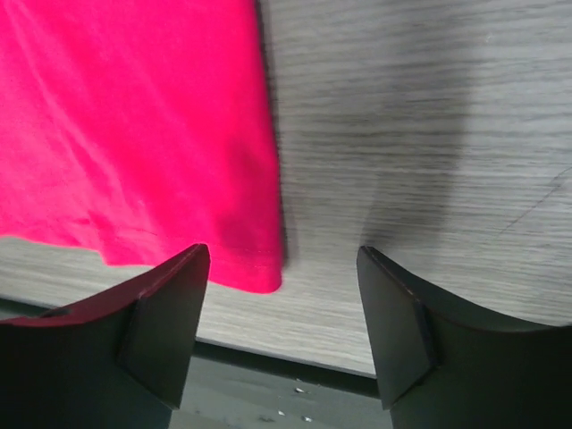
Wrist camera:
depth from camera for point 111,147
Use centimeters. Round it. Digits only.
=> 16
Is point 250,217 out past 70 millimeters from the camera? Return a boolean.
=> True
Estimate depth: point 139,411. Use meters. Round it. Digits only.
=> 0.08
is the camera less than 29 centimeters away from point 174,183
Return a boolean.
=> True
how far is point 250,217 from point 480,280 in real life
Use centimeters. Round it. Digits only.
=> 10
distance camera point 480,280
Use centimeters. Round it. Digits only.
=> 14
